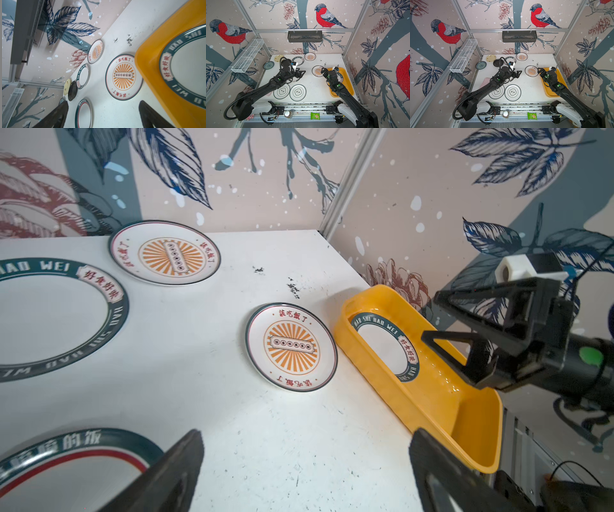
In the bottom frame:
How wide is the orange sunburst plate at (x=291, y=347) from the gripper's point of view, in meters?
0.179 meters
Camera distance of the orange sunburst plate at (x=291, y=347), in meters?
0.406 meters
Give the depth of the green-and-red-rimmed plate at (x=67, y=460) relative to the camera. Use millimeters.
205 millimeters
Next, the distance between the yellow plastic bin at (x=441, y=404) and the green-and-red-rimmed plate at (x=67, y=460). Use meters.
0.595 meters
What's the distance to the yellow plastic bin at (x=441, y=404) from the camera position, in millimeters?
476 millimeters
